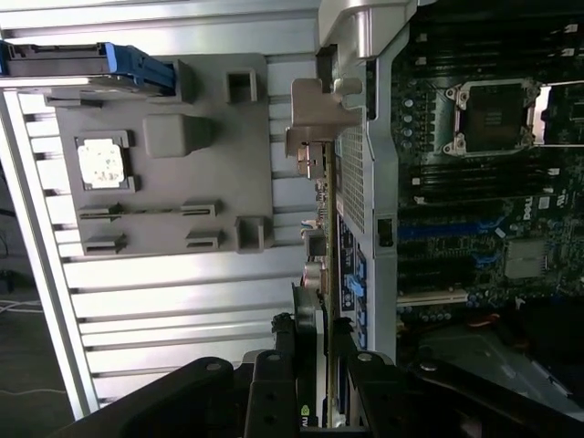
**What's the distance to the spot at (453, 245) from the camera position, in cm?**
40.7

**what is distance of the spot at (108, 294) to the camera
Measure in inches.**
17.0

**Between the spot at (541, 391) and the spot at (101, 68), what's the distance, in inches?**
17.3

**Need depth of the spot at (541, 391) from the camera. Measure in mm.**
324

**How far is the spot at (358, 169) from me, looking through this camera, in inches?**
10.7

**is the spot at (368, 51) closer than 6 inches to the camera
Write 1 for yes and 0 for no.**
0

